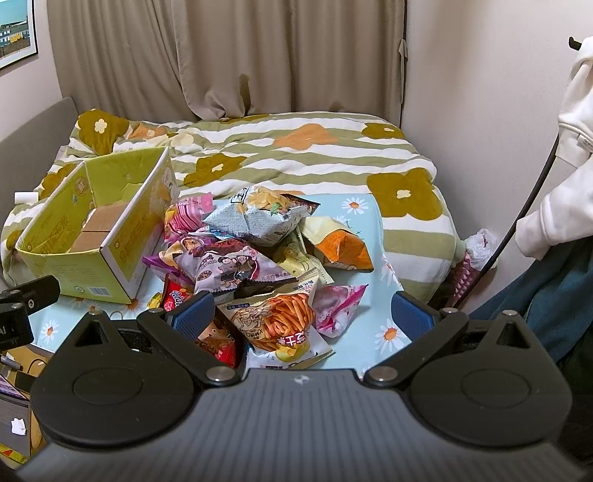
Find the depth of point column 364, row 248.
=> Somewhere near 408 mm.
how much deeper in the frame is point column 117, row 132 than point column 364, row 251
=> Roughly 708 mm farther from the camera.
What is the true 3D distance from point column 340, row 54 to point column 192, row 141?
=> The distance is about 910 mm.
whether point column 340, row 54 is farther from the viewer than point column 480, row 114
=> yep
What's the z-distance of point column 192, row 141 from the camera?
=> Depth: 1180 mm.
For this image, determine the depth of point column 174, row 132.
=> The depth is 1356 mm.
